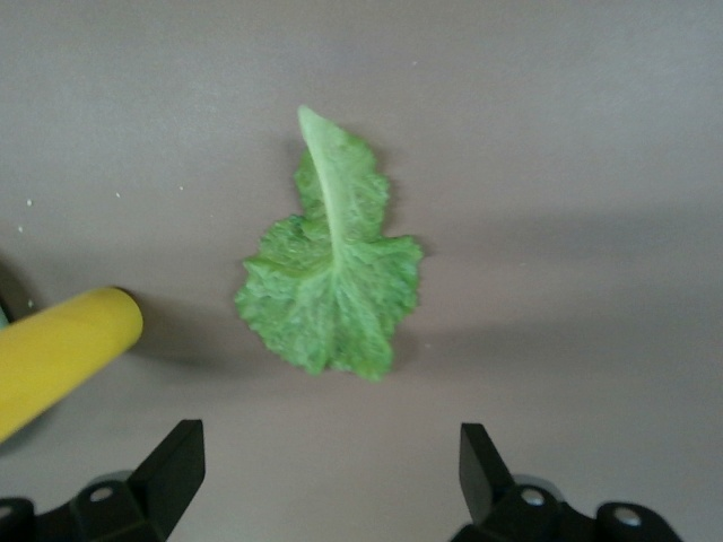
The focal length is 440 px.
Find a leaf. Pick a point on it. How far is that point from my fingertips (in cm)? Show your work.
Where the fingertips would meet: at (335, 432), depth ≈ 16.4 cm
Leaf: at (324, 296), depth ≈ 27.6 cm
Ahead = object depth - fingertip depth = 27.6 - 16.4 = 11.2 cm
Right of the fingertips ≈ -1.4 cm
Down from the fingertips ≈ -4.5 cm
Straight-line distance = √(ahead² + right² + down²) = √(11.2² + (-1.4)² + (-4.5)²) = 12.2 cm
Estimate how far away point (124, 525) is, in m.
0.093
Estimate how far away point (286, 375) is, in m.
0.313
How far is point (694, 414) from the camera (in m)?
0.309
